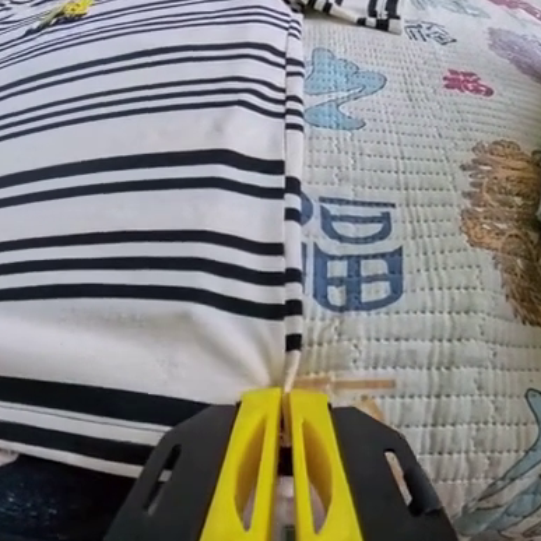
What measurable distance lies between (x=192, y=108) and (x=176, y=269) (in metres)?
0.17

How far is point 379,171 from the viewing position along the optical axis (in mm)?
319

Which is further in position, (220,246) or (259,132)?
(259,132)

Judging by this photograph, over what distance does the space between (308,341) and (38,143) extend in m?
0.30

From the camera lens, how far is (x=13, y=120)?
1.206ft

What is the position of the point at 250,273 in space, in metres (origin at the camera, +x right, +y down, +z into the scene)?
(-0.012, 0.001, 0.253)

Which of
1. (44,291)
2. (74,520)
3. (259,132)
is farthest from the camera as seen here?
(259,132)

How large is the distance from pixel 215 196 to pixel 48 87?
0.934ft

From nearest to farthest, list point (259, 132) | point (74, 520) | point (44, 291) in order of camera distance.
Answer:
point (74, 520) → point (44, 291) → point (259, 132)

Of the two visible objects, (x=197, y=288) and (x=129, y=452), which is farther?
(x=197, y=288)

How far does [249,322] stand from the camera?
235 millimetres

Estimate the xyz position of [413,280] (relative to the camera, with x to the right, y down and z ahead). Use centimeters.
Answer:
(9.4, 0.3, 25.7)

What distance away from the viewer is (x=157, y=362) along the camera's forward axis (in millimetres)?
218

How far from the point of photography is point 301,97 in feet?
1.21

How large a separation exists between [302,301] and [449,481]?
0.471 ft

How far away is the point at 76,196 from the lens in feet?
0.95

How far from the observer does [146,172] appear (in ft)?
0.98

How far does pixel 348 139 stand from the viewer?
0.34 metres

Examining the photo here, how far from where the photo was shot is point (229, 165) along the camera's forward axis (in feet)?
0.99

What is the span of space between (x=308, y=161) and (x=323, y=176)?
0.02m

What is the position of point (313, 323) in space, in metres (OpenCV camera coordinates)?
(0.026, 0.032, 0.241)

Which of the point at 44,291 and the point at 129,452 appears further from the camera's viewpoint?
the point at 44,291

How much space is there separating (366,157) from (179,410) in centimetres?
24.7
